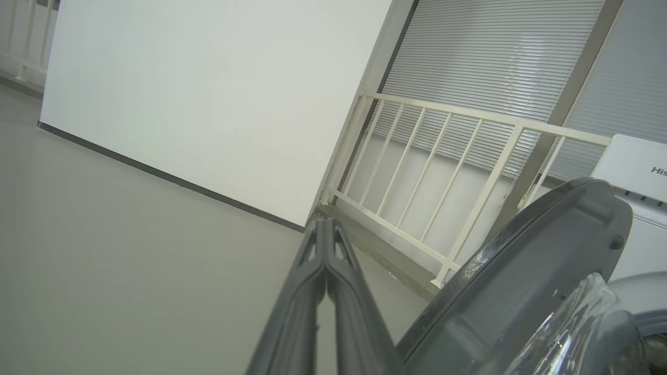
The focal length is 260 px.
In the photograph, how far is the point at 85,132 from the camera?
4.992 feet

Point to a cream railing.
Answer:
(443, 157)

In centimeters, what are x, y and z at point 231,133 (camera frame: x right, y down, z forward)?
(-58.0, -28.4, 147.1)

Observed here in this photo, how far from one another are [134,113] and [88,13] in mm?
545

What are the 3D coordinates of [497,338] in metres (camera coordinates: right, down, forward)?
(0.103, 0.096, 0.152)

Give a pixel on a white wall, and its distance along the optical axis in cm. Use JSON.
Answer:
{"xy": [208, 104], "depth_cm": 145.0}

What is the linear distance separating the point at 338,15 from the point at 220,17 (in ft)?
2.082

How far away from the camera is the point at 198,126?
1.476 metres

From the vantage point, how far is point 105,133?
4.973 feet

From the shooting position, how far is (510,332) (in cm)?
15.8

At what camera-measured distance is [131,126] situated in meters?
1.501

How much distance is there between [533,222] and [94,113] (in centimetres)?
212.5

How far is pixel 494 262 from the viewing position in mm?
168

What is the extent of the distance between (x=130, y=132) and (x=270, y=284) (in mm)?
1325

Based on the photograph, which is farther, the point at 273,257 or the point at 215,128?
the point at 215,128

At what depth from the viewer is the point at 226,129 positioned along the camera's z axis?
1469 millimetres

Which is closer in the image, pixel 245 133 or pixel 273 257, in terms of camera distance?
pixel 273 257

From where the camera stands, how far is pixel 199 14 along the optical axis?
4.338 feet
